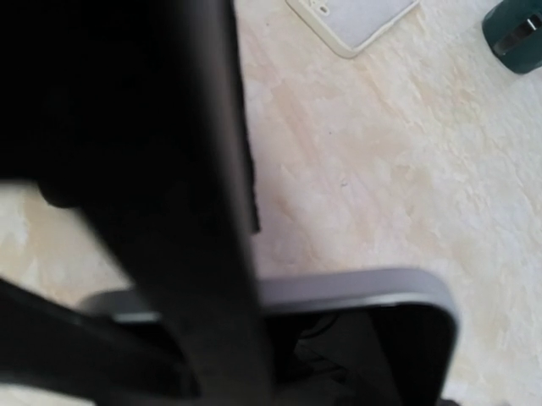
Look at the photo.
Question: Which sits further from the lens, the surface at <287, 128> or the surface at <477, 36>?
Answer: The surface at <477, 36>

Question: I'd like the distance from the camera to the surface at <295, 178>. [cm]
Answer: 25.7 cm

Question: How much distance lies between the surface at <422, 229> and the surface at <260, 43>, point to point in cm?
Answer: 16.8 cm

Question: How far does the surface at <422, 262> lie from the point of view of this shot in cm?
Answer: 27.7 cm

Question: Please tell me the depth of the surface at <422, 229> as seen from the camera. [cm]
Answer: 28.7 cm

